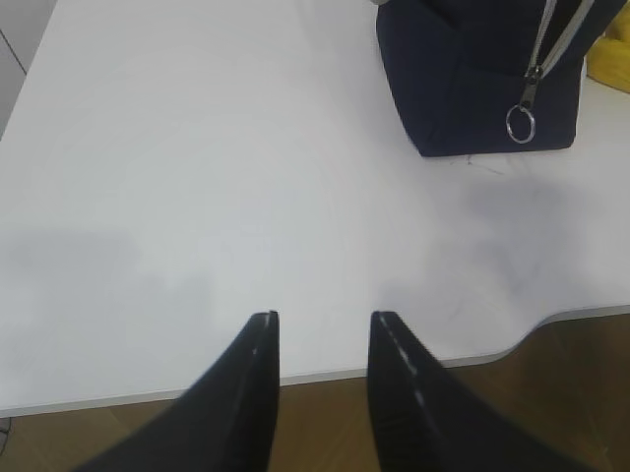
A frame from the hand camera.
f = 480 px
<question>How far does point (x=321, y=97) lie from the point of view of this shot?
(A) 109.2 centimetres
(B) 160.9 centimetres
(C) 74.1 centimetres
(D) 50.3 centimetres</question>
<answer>(D)</answer>
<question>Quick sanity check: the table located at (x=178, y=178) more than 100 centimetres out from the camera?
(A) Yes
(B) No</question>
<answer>(B)</answer>
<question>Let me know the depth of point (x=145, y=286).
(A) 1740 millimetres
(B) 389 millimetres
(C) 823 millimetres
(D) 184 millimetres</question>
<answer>(B)</answer>
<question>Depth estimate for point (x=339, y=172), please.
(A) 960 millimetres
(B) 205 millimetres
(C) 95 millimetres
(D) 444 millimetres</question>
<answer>(D)</answer>
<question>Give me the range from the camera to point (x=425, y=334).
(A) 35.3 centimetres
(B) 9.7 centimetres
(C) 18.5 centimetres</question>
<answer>(A)</answer>
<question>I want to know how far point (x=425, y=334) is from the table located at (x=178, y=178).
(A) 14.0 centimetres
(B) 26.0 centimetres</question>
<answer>(B)</answer>
